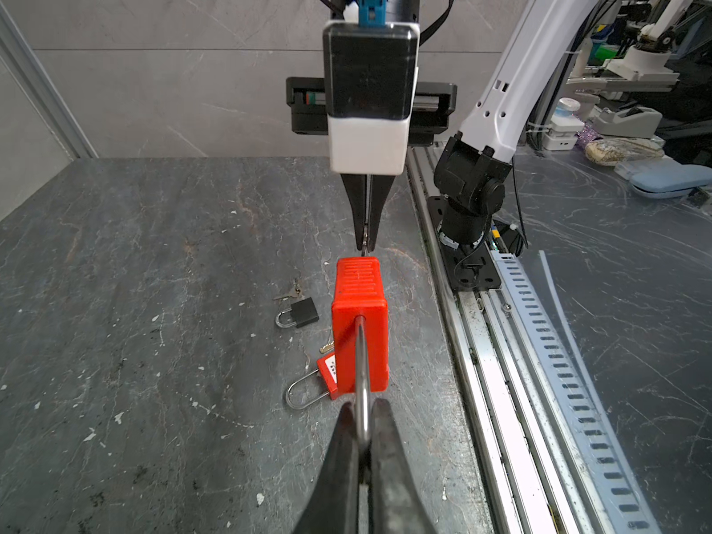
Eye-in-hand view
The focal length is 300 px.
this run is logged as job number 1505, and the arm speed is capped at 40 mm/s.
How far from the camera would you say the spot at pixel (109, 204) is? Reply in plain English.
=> 54.7 centimetres or so.
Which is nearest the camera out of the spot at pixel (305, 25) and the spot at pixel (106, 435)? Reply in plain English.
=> Going with the spot at pixel (106, 435).
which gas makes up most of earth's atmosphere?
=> nitrogen
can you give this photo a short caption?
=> robot grippers at work over a scuffed grey table
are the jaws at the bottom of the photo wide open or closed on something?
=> they're closed on a metal rod.
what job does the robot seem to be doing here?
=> handling a padlock, maybe unlocking it
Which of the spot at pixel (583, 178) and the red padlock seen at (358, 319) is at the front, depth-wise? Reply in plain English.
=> I'd say the red padlock seen at (358, 319).
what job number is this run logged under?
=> job 1505
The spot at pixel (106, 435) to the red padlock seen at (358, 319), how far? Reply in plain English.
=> approx 34.3 centimetres
